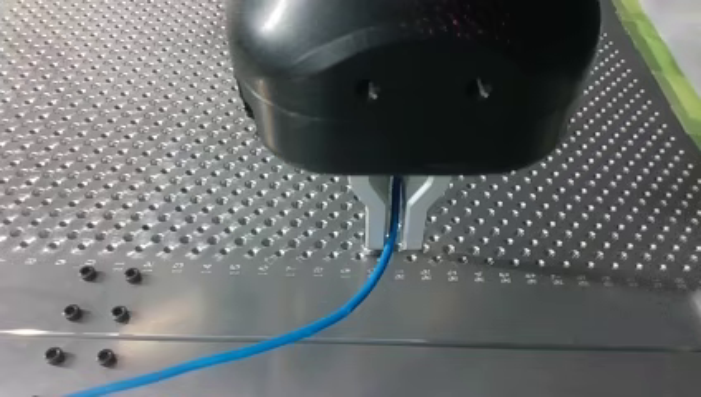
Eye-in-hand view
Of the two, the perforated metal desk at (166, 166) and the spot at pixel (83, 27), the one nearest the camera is the perforated metal desk at (166, 166).
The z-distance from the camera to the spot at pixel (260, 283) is thirty-six centimetres.
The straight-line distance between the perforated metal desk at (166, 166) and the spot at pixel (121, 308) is fourteen centimetres.
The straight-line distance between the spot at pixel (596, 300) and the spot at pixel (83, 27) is fifty-seven centimetres.
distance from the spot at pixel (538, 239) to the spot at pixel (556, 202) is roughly five centimetres
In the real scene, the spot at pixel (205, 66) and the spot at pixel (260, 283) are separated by twenty-seven centimetres, point to point.
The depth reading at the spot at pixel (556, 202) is forty-three centimetres.
